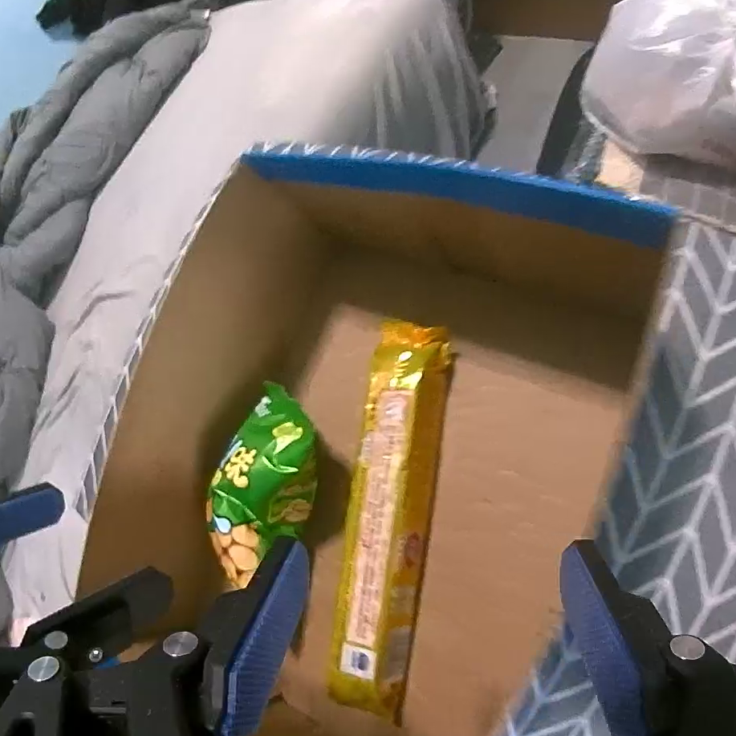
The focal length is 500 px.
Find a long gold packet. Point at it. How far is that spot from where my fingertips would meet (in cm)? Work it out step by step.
Where the fingertips would meet: at (436, 562), depth ≈ 12.9 cm
Long gold packet: at (392, 486), depth ≈ 24.7 cm
Forward = object depth - fingertip depth = 24.7 - 12.9 = 11.8 cm
Right of the fingertips ≈ -2.1 cm
Down from the fingertips ≈ -0.6 cm
Total distance = sqrt(forward^2 + right^2 + down^2) = sqrt(11.8^2 + (-2.1)^2 + (-0.6)^2) = 12.0 cm
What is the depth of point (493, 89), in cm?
111.1
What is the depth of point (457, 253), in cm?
25.3
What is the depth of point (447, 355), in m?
0.274
